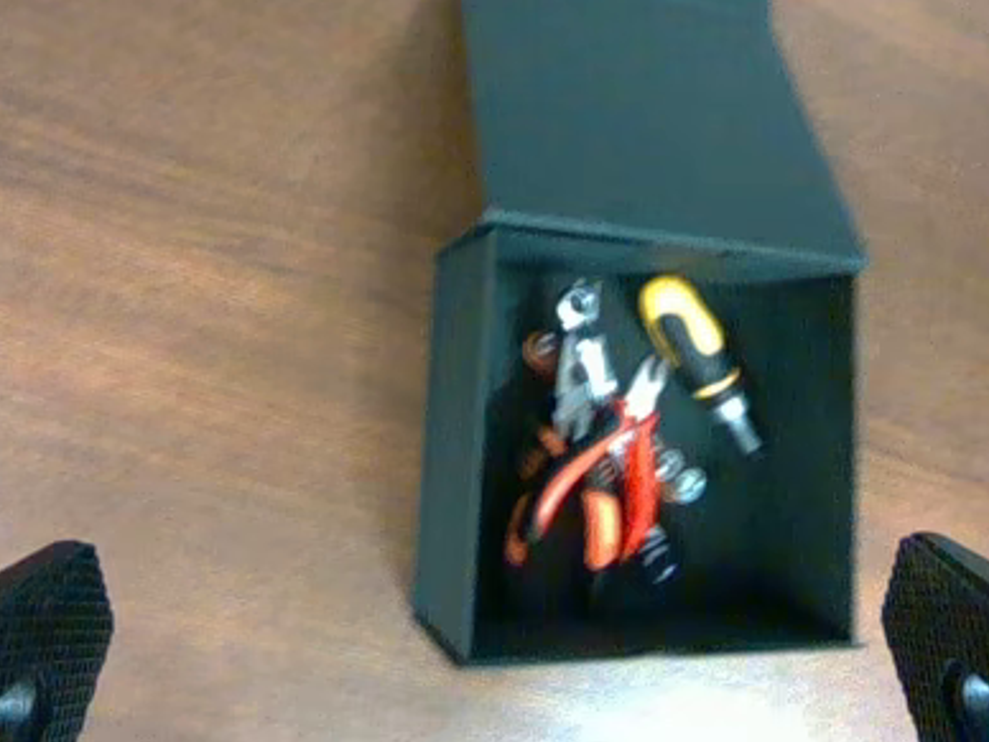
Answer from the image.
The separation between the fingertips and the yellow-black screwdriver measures 35.2 cm.
